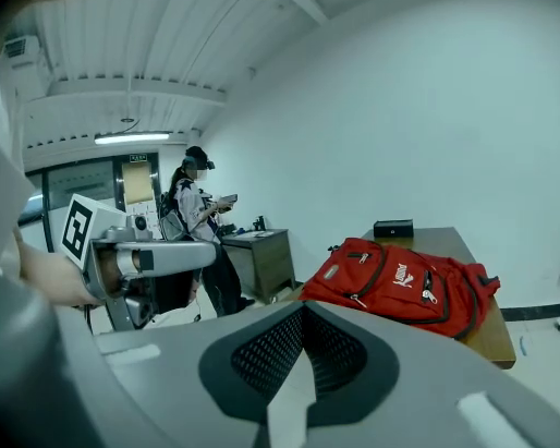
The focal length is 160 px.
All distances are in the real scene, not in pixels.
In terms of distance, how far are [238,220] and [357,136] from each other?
6.513 feet

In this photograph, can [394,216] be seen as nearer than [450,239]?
No

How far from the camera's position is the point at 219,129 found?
2.470m

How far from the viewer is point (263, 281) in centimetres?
159.1

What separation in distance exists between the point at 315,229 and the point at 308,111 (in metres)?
1.076

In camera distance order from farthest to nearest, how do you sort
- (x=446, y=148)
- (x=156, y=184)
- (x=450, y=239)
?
(x=156, y=184), (x=446, y=148), (x=450, y=239)

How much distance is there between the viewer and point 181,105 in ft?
7.336

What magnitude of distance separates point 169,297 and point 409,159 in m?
1.258

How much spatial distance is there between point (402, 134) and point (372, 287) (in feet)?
3.449

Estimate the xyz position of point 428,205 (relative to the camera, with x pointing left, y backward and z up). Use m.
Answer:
(-0.934, -0.788, 0.122)

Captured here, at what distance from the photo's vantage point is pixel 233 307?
138.1 cm

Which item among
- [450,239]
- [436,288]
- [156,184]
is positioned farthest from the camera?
[156,184]

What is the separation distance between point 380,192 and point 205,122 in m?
3.343

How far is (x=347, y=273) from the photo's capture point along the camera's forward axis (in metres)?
0.405

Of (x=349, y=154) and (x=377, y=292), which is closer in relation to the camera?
(x=377, y=292)

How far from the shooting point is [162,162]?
3128 mm

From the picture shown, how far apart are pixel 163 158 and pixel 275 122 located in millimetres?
2897

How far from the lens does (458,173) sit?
0.617 meters

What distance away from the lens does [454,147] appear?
0.596 meters

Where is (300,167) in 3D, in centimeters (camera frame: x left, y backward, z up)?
(-17.9, -148.0, 52.9)

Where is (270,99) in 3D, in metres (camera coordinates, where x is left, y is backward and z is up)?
(0.142, -1.566, 1.348)

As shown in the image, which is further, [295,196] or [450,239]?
[295,196]

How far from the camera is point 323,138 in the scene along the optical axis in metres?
1.247
